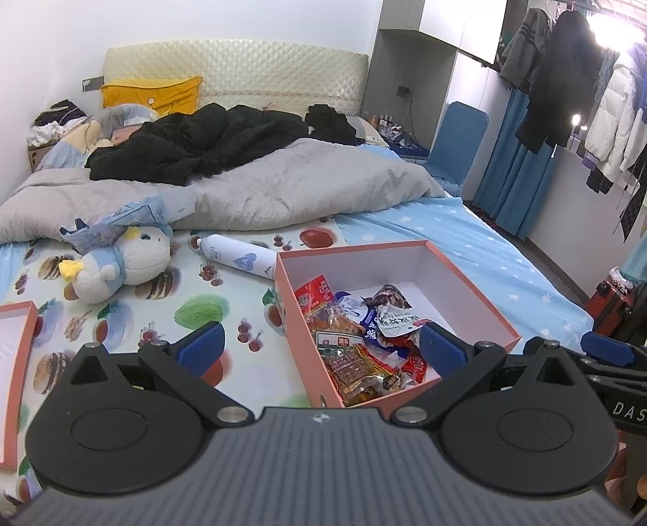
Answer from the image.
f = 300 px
Query: From this vantage point, how far off is the orange box at (477, 302) in centimeters?
Result: approx. 51 cm
Query: The bed at (485, 247) from the orange box at (477, 302), distance in centimeters?
Result: approx. 47 cm
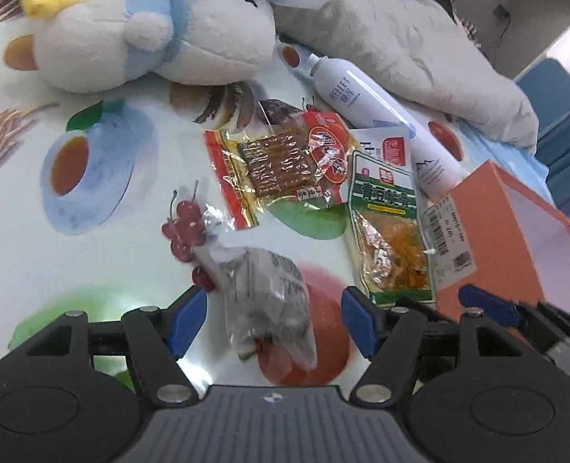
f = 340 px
Query: From this vantage point, how far off is the surface at (221, 348) in centimeters?
Result: approx. 20 cm
Query: The blue-and-white plush bird at (149, 30) from the surface at (312, 372), distance in centimeters?
Result: approx. 27 cm
